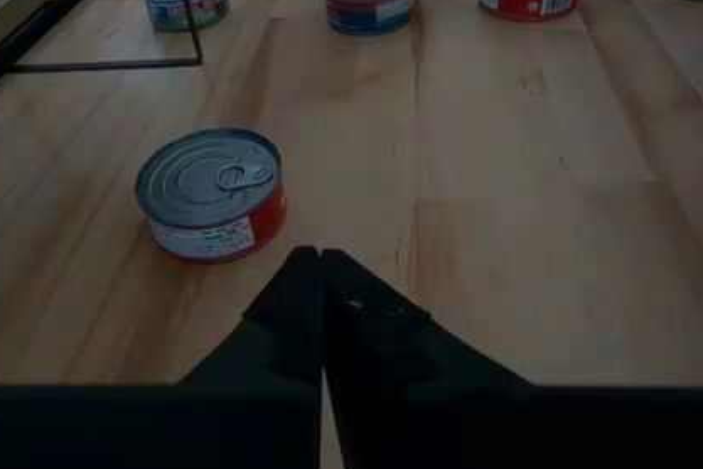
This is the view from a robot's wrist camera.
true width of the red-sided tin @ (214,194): 7.8cm.
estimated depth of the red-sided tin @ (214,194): 30.3cm.
